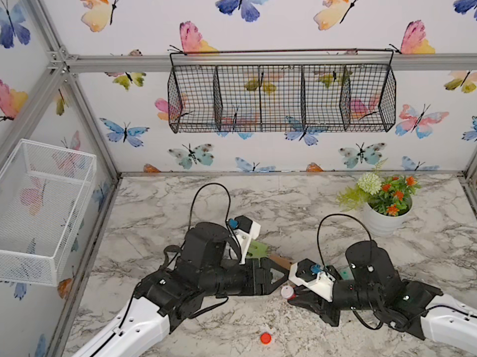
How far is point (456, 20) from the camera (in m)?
0.888
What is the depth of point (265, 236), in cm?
108.1
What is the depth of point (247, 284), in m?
0.662
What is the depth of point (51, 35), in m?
0.889
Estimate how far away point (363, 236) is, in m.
1.076
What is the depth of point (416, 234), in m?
1.086
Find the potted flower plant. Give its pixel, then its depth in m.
(384, 201), 0.997 m
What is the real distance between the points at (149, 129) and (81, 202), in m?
0.496
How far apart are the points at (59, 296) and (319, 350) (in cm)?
68.8
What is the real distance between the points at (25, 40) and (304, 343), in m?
0.947
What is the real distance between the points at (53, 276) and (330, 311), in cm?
49.9
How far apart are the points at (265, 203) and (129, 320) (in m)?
0.698
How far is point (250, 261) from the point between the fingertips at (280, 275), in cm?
11.1
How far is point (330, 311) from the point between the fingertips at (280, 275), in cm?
11.9
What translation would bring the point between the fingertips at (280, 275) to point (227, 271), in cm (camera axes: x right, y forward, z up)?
-9.4, -9.8, 2.5
